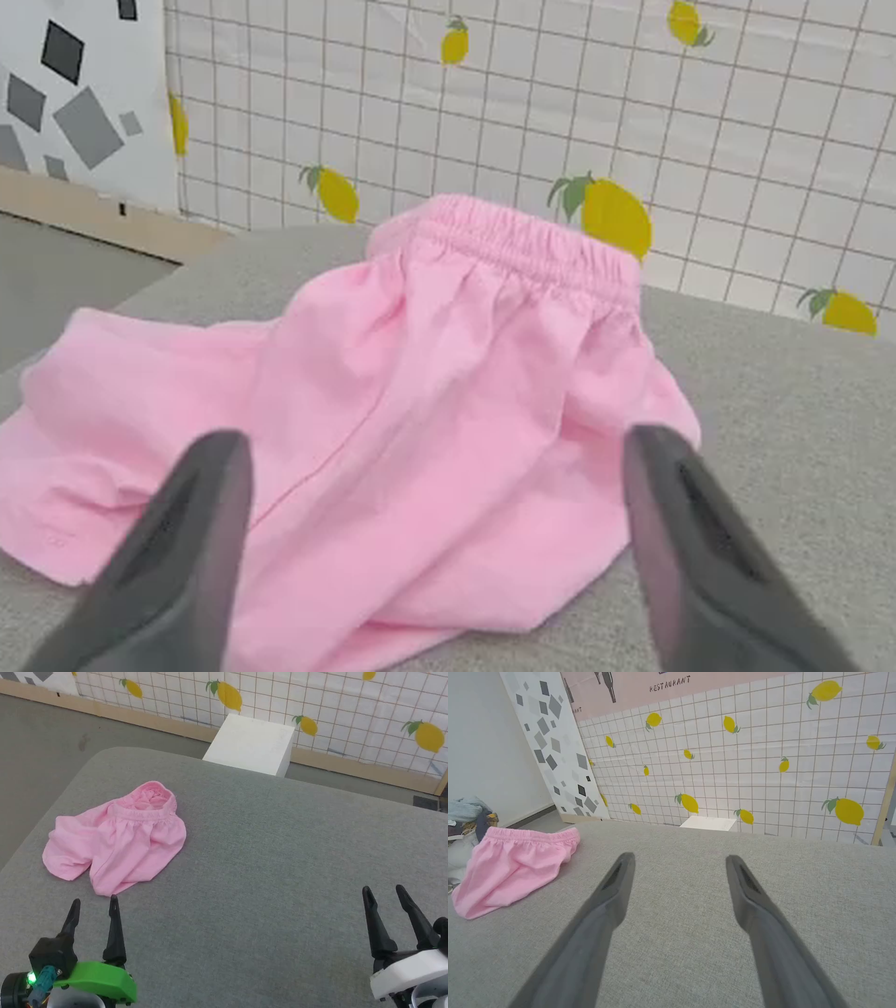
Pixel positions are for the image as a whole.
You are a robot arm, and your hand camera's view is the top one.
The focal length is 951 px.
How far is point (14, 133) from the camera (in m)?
1.316
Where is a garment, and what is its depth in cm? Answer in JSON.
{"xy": [408, 407], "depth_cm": 25.9}
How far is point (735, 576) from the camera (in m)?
0.085
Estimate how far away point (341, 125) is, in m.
1.096
